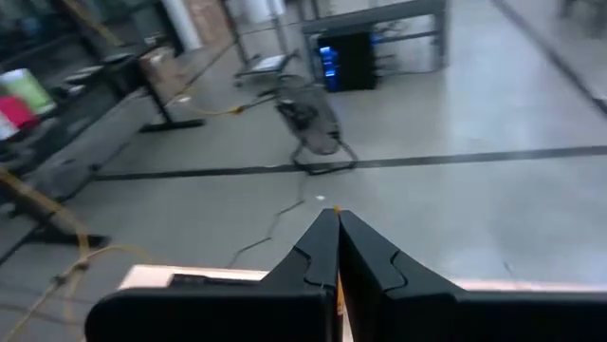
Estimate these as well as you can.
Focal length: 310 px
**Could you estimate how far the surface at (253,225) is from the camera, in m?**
1.77 meters

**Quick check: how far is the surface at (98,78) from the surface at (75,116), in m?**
1.85 meters

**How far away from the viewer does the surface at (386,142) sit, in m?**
2.08 meters

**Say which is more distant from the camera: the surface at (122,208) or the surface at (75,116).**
the surface at (75,116)

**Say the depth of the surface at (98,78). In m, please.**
1.91 meters

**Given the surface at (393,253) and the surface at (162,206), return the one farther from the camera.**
the surface at (162,206)

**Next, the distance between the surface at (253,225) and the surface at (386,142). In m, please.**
1.04 meters

